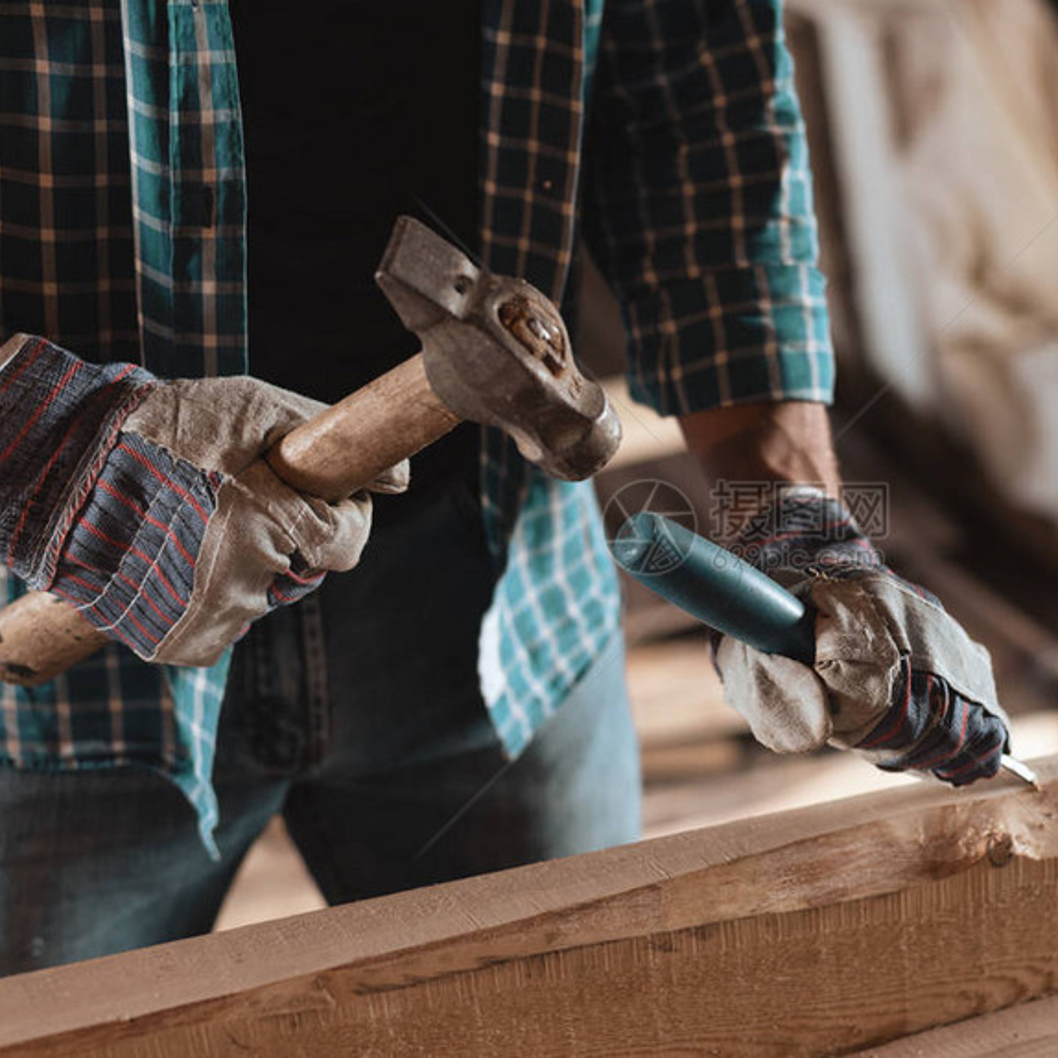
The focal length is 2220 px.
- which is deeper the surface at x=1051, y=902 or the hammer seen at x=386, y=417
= surface at x=1051, y=902
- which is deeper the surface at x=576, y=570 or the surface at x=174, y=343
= surface at x=576, y=570
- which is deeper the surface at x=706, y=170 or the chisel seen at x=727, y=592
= surface at x=706, y=170
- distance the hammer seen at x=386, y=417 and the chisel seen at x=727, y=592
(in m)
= 0.19
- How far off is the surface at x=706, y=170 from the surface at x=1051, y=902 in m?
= 0.50
